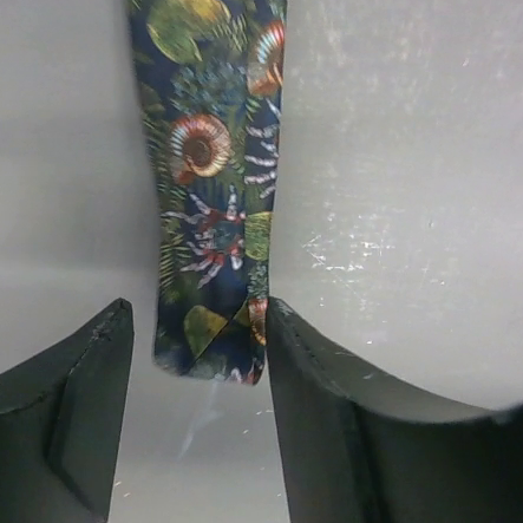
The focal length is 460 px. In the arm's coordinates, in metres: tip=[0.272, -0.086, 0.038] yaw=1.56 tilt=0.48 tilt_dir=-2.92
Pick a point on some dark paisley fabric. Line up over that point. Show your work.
Dark paisley fabric: pixel (208, 26)
Spot straight below the gripper: (200, 300)
Error right in the picture: about 0.002 m
Error up in the picture: about 0.083 m
Picture right, in the arm's axes = (cos(yaw), sin(yaw)) = (cos(1.56), sin(1.56)) = (0.011, 1.000)
Picture up, in the arm's axes = (-sin(yaw), cos(yaw)) = (-1.000, 0.011)
Move = error right * picture right + error up * picture up = 0.002 * (0.011, 1.000) + 0.083 * (-1.000, 0.011) = (-0.083, 0.003) m
New position = tip + move = (0.272, -0.086) + (-0.083, 0.003) = (0.189, -0.083) m
Distance to move = sqrt((-0.083)^2 + 0.003^2) = 0.083 m
Lined up to begin with (within 0.02 m)? 0.083 >= 0.02, so no
